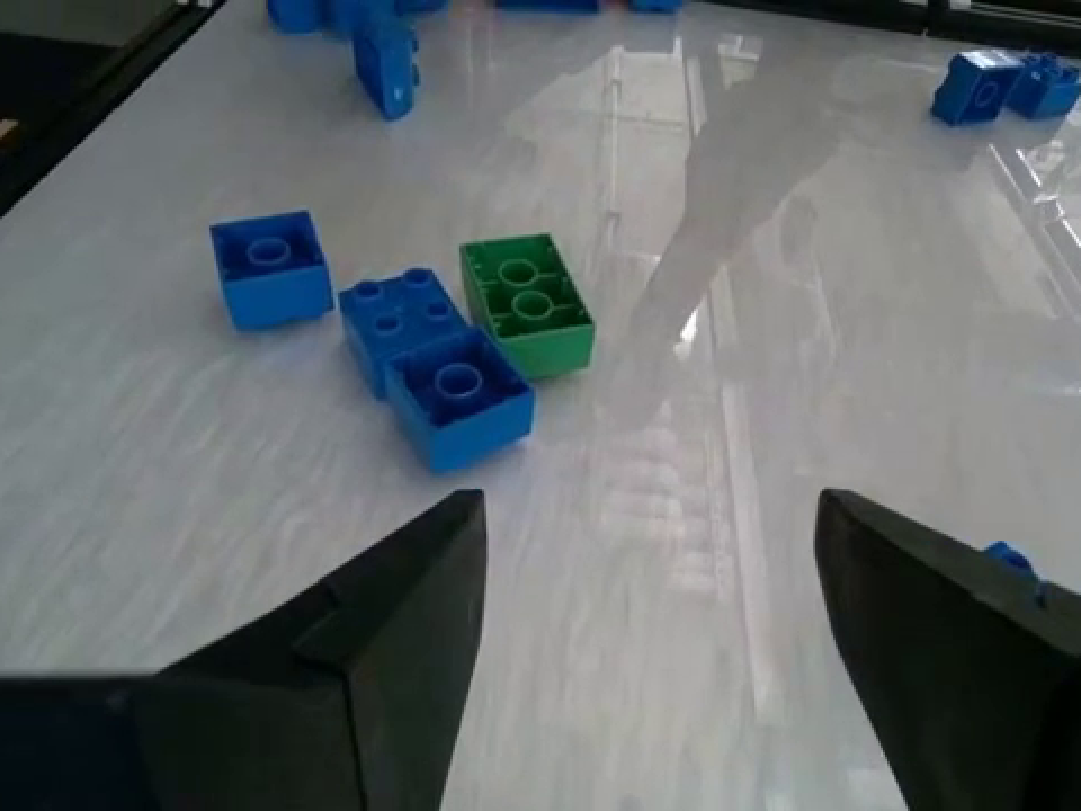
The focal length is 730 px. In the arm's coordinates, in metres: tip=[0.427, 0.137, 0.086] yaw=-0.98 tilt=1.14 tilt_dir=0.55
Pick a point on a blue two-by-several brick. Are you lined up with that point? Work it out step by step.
Blue two-by-several brick: pixel (1048, 91)
Where the gripper would land if lowered straight down: (585, 733)
Gap right in the image ≈ 0.254 m
Gap up in the image ≈ 0.337 m
Image right, in the arm's axes = (cos(yaw), sin(yaw)) = (cos(-0.98), sin(-0.98)) = (0.557, -0.830)
Image up, in the arm's axes = (-sin(yaw), cos(yaw)) = (0.830, 0.557)
Move = gap right × image right + gap up × image up = 0.254 × (0.557, -0.830) + 0.337 × (0.830, 0.557) = (0.421, -0.023) m
Goal = tip + move = (0.427, 0.137) + (0.421, -0.023) = (0.848, 0.114) m
Length of the move = √(0.421² + (-0.023)²) = 0.422 m
Lined up (within 0.02 m)? 0.422 ≥ 0.02, so no
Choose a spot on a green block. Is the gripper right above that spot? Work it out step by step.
Green block: pixel (525, 305)
Where the gripper would land if lowered straight down: (585, 733)
Gap right in the image ≈ -0.022 m
Gap up in the image ≈ 0.120 m
Image right, in the arm's axes = (cos(yaw), sin(yaw)) = (cos(-0.98), sin(-0.98)) = (0.557, -0.830)
Image up, in the arm's axes = (-sin(yaw), cos(yaw)) = (0.830, 0.557)
Move = gap right × image right + gap up × image up = -0.022 × (0.557, -0.830) + 0.120 × (0.830, 0.557) = (0.087, 0.085) m
Goal = tip + move = (0.427, 0.137) + (0.087, 0.085) = (0.514, 0.222) m
Length of the move = √(0.087² + 0.085²) = 0.122 m
Lined up (within 0.02 m)? 0.122 ≥ 0.02, so no
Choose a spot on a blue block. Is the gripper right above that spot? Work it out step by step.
Blue block: pixel (266, 248)
Where the gripper would land if lowered straight down: (585, 733)
Gap right in the image ≈ -0.107 m
Gap up in the image ≈ 0.138 m
Image right, in the arm's axes = (cos(yaw), sin(yaw)) = (cos(-0.98), sin(-0.98)) = (0.557, -0.830)
Image up, in the arm's axes = (-sin(yaw), cos(yaw)) = (0.830, 0.557)
Move = gap right × image right + gap up × image up = -0.107 × (0.557, -0.830) + 0.138 × (0.830, 0.557) = (0.055, 0.166) m
Goal = tip + move = (0.427, 0.137) + (0.055, 0.166) = (0.482, 0.303) m
Length of the move = √(0.055² + 0.166²) = 0.175 m
Lined up (within 0.02 m)? 0.175 ≥ 0.02, so no
